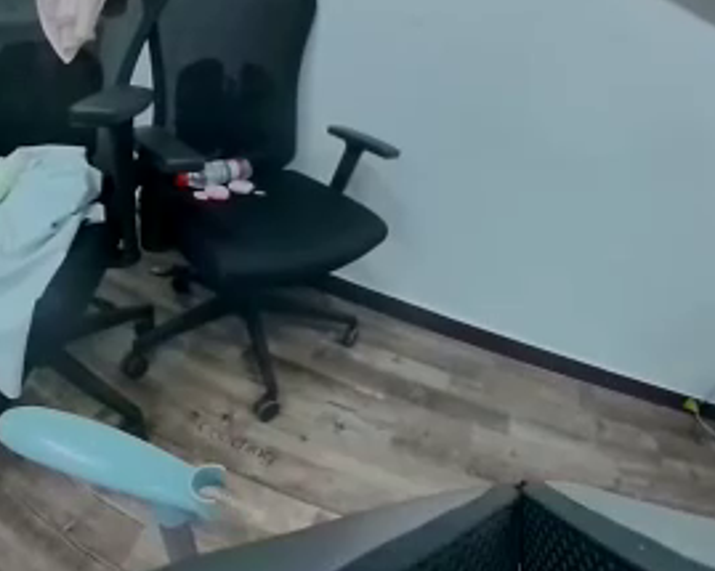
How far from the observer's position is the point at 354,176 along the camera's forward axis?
138.0cm

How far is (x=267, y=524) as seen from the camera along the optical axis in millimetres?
848

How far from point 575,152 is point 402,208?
600 millimetres

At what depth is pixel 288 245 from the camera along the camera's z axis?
96.7cm

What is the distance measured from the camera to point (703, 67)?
0.768 meters

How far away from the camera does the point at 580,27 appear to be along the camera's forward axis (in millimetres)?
887

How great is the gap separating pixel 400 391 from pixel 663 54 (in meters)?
1.301

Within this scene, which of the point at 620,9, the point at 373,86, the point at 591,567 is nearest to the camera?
the point at 591,567

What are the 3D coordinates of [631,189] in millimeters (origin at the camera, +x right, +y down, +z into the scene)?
(821, -310, 1016)

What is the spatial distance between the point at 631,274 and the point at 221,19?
4.814 ft

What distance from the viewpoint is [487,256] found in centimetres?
131.7

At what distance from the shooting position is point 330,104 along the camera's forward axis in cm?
129.8

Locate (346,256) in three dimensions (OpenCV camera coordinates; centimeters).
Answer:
(-2.8, -7.3, 104.7)

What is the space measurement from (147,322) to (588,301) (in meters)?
1.426

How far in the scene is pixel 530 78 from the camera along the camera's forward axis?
1.012 metres

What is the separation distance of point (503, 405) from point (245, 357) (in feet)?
2.695

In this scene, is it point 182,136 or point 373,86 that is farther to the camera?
point 373,86

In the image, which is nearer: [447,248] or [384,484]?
[384,484]

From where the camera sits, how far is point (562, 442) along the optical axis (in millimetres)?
1107

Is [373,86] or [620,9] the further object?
[373,86]

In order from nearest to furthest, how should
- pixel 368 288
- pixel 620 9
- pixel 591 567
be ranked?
pixel 591 567 → pixel 620 9 → pixel 368 288

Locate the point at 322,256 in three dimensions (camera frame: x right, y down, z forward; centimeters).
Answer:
(-8.2, -6.9, 99.3)

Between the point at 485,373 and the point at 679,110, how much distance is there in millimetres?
1097
